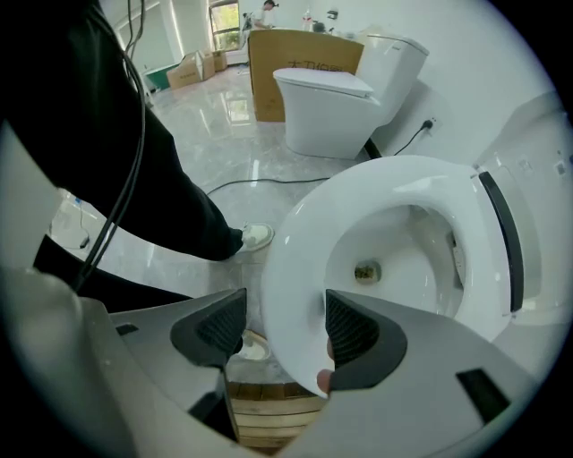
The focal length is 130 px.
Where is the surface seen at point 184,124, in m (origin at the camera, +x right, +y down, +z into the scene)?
(-0.943, -0.963, 0.903)

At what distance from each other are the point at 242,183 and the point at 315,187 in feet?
1.28

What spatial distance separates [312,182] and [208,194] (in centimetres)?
56.7

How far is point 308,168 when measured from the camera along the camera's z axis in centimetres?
73.8

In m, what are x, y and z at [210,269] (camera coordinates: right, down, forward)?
(-0.327, 0.188, 0.534)

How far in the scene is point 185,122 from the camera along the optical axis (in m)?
0.92

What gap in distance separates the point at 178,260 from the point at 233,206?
0.38m

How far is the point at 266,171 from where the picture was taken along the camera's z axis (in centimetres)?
71.5

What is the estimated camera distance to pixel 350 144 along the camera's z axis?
662mm

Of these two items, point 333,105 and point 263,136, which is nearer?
point 333,105

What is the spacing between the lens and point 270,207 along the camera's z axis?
636 mm

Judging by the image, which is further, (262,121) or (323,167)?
(262,121)

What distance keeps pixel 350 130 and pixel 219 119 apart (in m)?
1.06

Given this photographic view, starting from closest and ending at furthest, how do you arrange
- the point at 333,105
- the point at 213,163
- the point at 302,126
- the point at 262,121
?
the point at 333,105 < the point at 302,126 < the point at 213,163 < the point at 262,121

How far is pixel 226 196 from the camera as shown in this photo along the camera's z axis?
2.128ft

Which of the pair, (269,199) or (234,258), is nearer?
(234,258)

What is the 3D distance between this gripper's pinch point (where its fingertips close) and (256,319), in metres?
0.50

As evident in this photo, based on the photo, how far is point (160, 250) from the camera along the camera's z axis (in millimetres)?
543

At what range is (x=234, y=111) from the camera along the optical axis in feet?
3.18

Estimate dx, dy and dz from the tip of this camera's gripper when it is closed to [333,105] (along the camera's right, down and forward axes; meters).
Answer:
(0.216, -0.583, 0.339)

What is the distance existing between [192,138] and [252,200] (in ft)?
2.72

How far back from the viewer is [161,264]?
0.52 metres

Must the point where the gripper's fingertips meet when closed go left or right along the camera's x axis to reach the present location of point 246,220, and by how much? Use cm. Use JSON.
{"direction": "left", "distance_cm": 17.2}

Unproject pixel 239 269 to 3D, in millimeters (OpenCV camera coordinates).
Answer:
(-195, 181, 542)

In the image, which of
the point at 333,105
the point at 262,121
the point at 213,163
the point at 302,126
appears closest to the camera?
the point at 333,105

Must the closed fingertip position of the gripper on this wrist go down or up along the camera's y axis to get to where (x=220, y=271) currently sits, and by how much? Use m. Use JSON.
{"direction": "down", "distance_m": 0.139}

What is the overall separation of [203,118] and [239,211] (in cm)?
111.9
